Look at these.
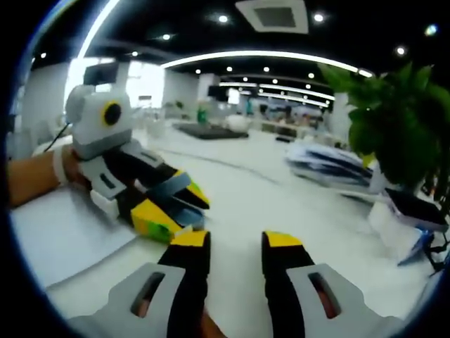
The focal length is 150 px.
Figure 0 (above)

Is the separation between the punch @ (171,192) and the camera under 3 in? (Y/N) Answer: N.
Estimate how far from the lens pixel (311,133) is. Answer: The depth is 98 in.
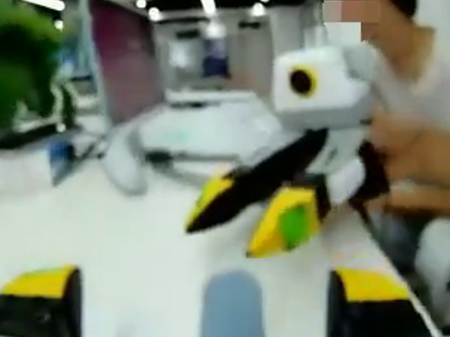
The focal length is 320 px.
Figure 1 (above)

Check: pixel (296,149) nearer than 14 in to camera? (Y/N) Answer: Y.
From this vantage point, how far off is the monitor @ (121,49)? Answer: I'd estimate 20 in.
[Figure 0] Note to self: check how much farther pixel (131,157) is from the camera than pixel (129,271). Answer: It's 3 in deeper.
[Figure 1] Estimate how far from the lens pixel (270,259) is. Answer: The camera is 8 in from pixel (270,259).
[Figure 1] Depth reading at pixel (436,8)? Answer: Roughly 69 in.
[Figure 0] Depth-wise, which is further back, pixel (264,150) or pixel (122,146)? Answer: pixel (264,150)
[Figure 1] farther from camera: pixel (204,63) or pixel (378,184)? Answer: I think pixel (204,63).
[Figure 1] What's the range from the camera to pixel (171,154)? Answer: It's about 17 in away.
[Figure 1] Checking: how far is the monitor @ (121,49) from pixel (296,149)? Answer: It comes to 16 in.
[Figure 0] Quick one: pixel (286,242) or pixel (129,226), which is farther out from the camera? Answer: Pixel (129,226).
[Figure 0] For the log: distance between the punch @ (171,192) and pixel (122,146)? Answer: It's about 4 in.
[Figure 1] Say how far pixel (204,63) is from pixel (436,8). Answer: It's about 165 in.
